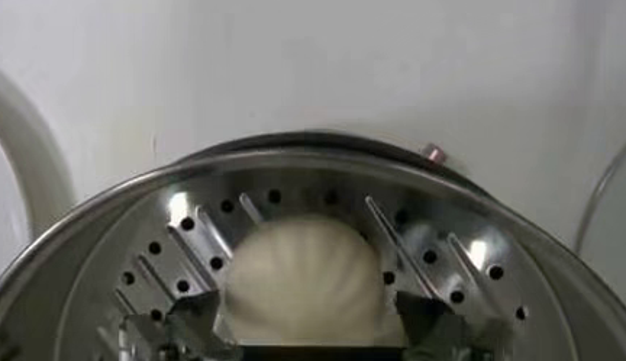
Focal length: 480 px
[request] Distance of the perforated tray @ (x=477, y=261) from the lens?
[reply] The perforated tray @ (x=477, y=261) sits about 23.3 cm away.
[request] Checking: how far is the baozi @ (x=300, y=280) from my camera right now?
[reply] Looks like 22.8 cm.
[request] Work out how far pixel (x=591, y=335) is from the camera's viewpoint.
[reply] Its depth is about 21.0 cm.
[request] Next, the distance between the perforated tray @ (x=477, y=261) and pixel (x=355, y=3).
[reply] roughly 21.7 cm
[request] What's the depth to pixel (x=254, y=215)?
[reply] It's roughly 23.8 cm from the lens.
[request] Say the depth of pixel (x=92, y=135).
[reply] Maybe 38.1 cm.
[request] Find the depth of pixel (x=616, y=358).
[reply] It's about 18.6 cm away.
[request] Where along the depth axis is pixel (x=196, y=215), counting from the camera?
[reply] Maybe 23.6 cm.
